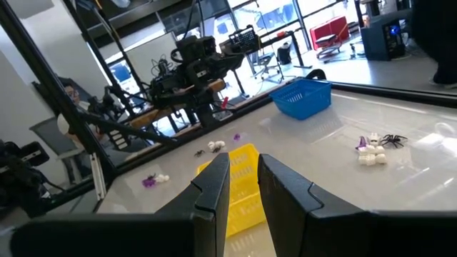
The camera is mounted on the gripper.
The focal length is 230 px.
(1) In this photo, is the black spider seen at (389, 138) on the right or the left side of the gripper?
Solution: right
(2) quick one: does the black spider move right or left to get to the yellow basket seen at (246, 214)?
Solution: left
